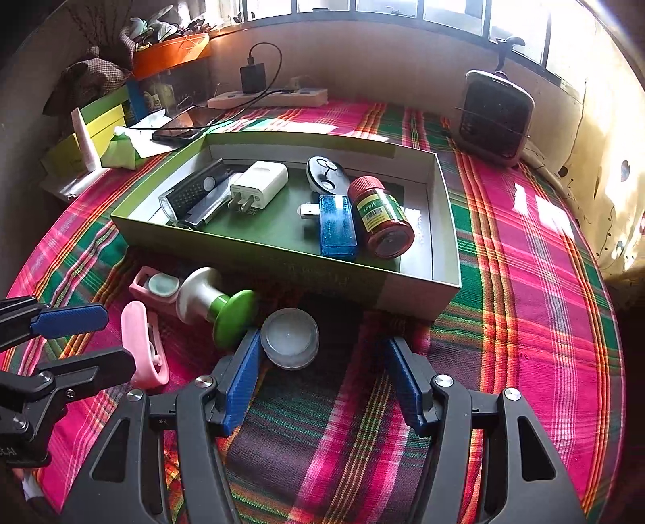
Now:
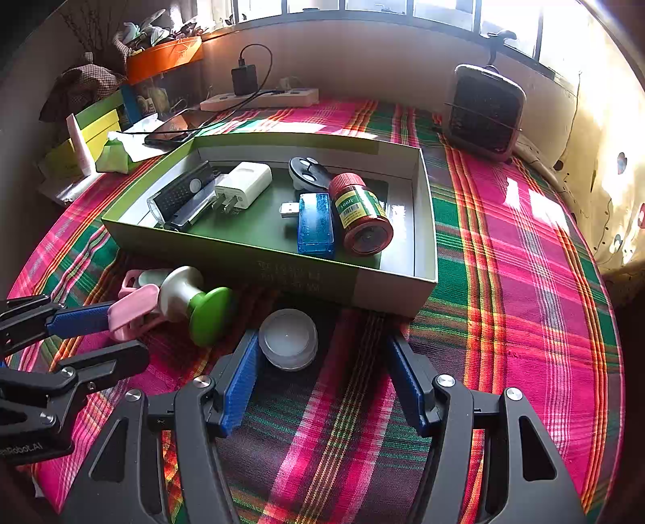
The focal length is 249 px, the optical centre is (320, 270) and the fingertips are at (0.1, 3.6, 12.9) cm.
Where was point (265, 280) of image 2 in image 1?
[288, 282]
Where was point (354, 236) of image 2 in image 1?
[378, 239]
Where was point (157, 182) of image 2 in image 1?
[167, 179]
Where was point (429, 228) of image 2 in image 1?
[449, 233]
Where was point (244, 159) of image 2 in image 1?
[258, 157]
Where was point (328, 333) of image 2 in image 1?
[353, 335]
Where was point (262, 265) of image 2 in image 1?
[288, 267]
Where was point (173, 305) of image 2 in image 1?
[192, 307]
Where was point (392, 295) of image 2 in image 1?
[416, 298]
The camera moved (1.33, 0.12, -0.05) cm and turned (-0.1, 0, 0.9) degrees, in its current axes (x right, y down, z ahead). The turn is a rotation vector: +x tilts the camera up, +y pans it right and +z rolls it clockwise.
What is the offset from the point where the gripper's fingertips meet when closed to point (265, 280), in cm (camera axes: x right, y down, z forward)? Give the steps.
Match in image 1: (288, 282)
Lens distortion: small
Without the rotation = (288, 282) rotated by (0.1, 0, -0.9) degrees = (288, 282)
Disparity in x = 288 - 265 = 23 px
Pixels from centre = 288 - 320 = -32 px
Depth = (focal length × move right - pixels from centre × move ahead) / disparity = (249 × 1.33 - (-32) × (-0.05)) / 23 = (331.17 - 1.6) / 23 = 329.57 / 23 = 14.3 cm
Right of the camera = (x - centre x) × depth / focal length = (265 - 320) × 14.3 / 249 = -3.2 cm
Down from the camera = (y - centre y) × depth / focal length = (280 - 270) × 14.3 / 249 = 0.6 cm
From the fingertips = (right, down, depth) - fingertips = (-3.2, 0.6, 14.3) - (0.1, 3.6, 12.9) = (-3.3, -3.0, 1.4) cm
If I closed now, would that point be between the fingertips? no
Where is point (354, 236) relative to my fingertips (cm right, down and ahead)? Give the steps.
Match in image 1: (378, 239)
Lens distortion: small
Without the rotation = (378, 239) rotated by (0.1, 0, -0.9) degrees = (378, 238)
Disparity in x = 378 - 354 = 24 px
Pixels from centre = 378 - 320 = 58 px
Depth = (focal length × move right - pixels from centre × move ahead) / disparity = (249 × 1.33 - 58 × (-0.05)) / 24 = (331.17 - (-2.9)) / 24 = 334.07 / 24 = 13.9 cm
Right of the camera = (x - centre x) × depth / focal length = (354 - 320) × 13.9 / 249 = 1.9 cm
Down from the camera = (y - centre y) × depth / focal length = (236 - 270) × 13.9 / 249 = -1.9 cm
From the fingertips = (right, down, depth) - fingertips = (1.9, -1.9, 13.9) - (0.1, 3.6, 12.9) = (1.8, -5.5, 1.0) cm
If I closed now, would that point be between the fingertips? no
